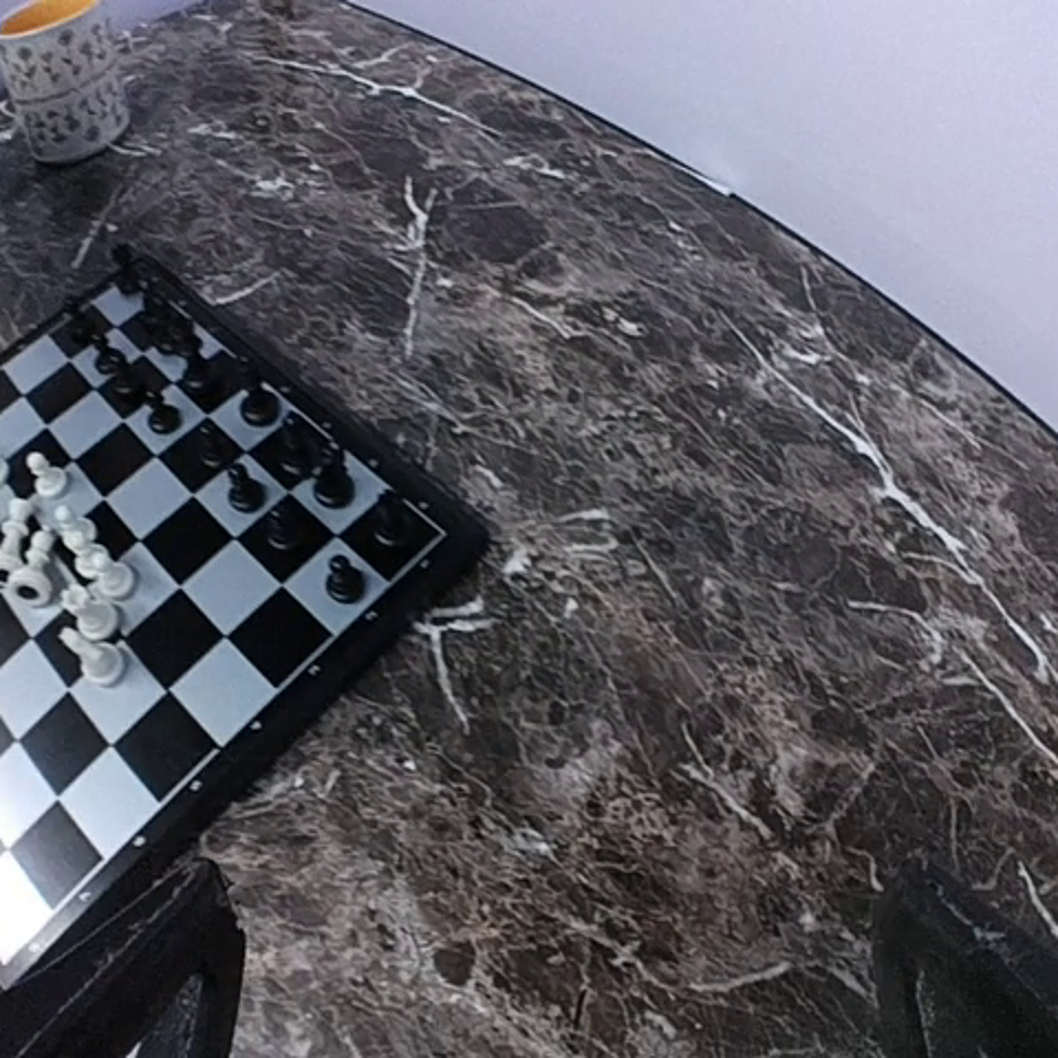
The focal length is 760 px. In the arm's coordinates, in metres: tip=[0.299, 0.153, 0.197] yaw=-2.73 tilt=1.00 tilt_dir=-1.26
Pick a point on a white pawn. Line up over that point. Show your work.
White pawn: pixel (102, 662)
Going straight down, the gripper lands at: (484, 933)
Gap right in the picture ≈ -0.150 m
Gap up in the picture ≈ 0.083 m
Picture right, in the arm's axes = (cos(yaw), sin(yaw)) = (cos(-2.73), sin(-2.73)) = (-0.916, -0.400)
Picture up, in the arm's axes = (-sin(yaw), cos(yaw)) = (0.400, -0.916)
Move = gap right · picture right + gap up · picture up = -0.150 · (-0.916, -0.400) + 0.083 · (0.400, -0.916) = (0.171, -0.016) m
New position = tip + move = (0.299, 0.153) + (0.171, -0.016) = (0.470, 0.137) m
Length of the move = √(0.171² + (-0.016)²) = 0.172 m
Already lined up (within 0.02 m)? 0.172 ≥ 0.02, so no
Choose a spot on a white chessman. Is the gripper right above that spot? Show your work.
White chessman: pixel (98, 618)
Going straight down, the gripper lands at: (484, 933)
Gap right in the picture ≈ -0.163 m
Gap up in the picture ≈ 0.105 m
Picture right, in the arm's axes = (cos(yaw), sin(yaw)) = (cos(-2.73), sin(-2.73)) = (-0.916, -0.400)
Picture up, in the arm's axes = (-sin(yaw), cos(yaw)) = (0.400, -0.916)
Move = gap right · picture right + gap up · picture up = -0.163 · (-0.916, -0.400) + 0.105 · (0.400, -0.916) = (0.191, -0.031) m
New position = tip + move = (0.299, 0.153) + (0.191, -0.031) = (0.490, 0.122) m
Length of the move = √(0.191² + (-0.031)²) = 0.193 m
Lined up (within 0.02 m)? 0.193 ≥ 0.02, so no
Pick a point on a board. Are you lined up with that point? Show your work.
Board: pixel (38, 787)
Going straight down, the gripper lands at: (484, 933)
Gap right in the picture ≈ -0.179 m
Gap up in the picture ≈ 0.033 m
Picture right, in the arm's axes = (cos(yaw), sin(yaw)) = (cos(-2.73), sin(-2.73)) = (-0.916, -0.400)
Picture up, in the arm's axes = (-sin(yaw), cos(yaw)) = (0.400, -0.916)
Move = gap right · picture right + gap up · picture up = -0.179 · (-0.916, -0.400) + 0.033 · (0.400, -0.916) = (0.177, 0.041) m
New position = tip + move = (0.299, 0.153) + (0.177, 0.041) = (0.476, 0.194) m
Length of the move = √(0.177² + 0.041²) = 0.182 m
Lined up (within 0.02 m)? 0.182 ≥ 0.02, so no
